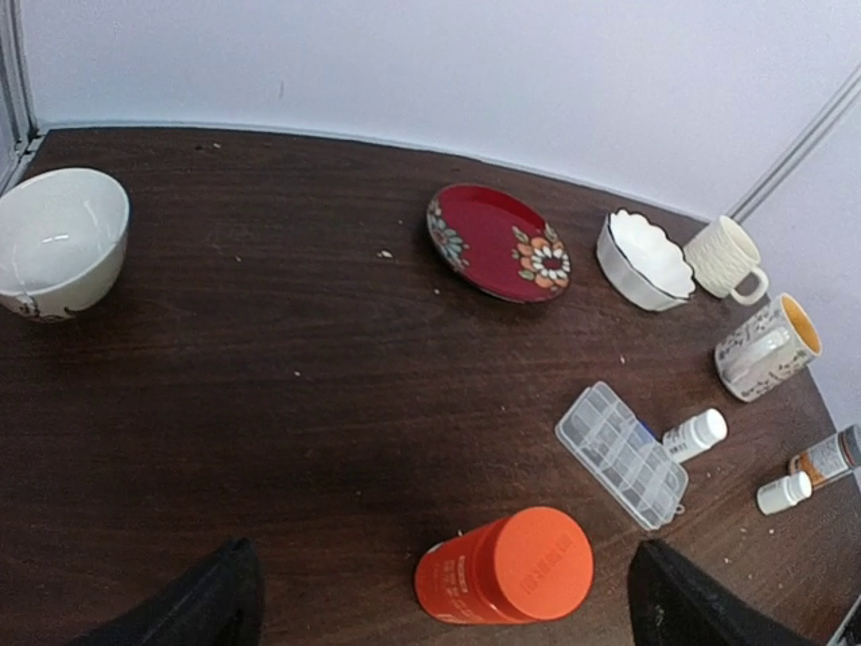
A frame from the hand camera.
Prompt: With pixel x growing to the right, is the gripper's x-coordinate smaller or larger than the white bottle located at (694, 436)'s in the camera image?
Response: smaller

Prompt: Going by the picture, should the white bottle located at (694, 436) be shifted right or left to make it more off-centre?
Response: right

